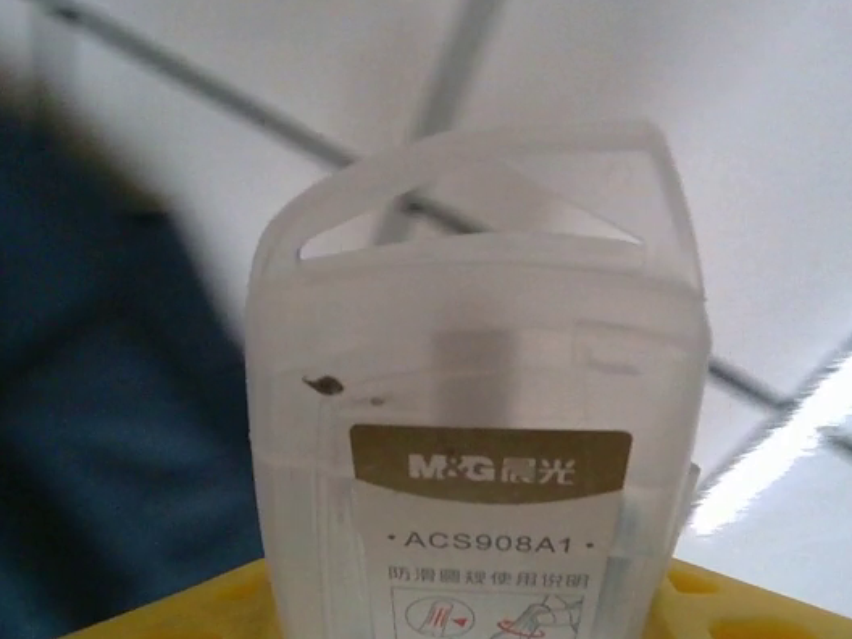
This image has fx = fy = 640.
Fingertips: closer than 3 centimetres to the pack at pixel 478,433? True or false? false
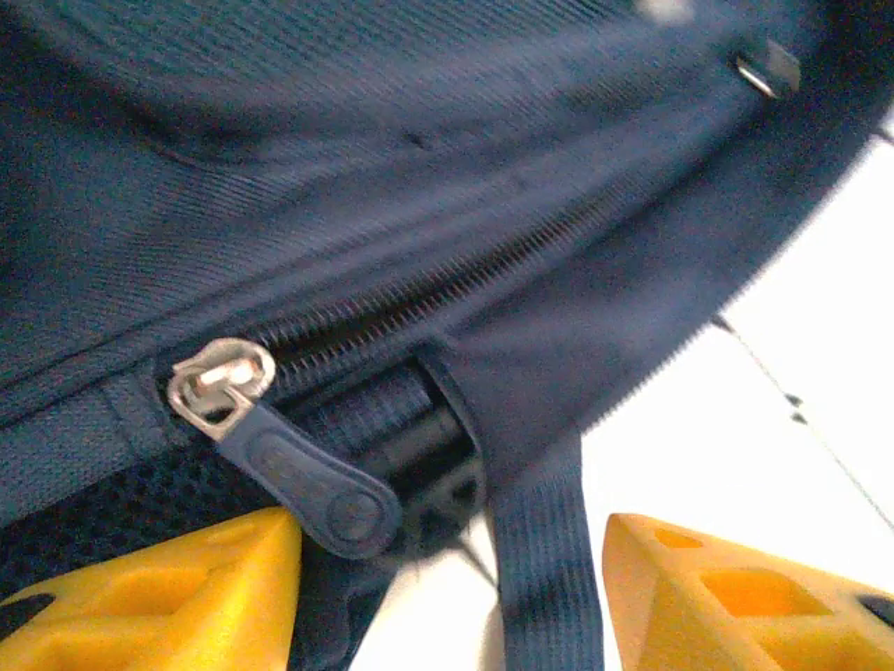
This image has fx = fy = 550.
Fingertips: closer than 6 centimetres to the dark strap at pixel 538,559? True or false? true
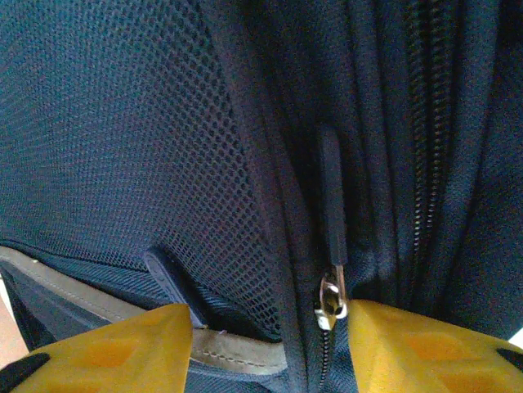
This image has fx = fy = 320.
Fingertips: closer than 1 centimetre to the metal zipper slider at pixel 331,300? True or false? false
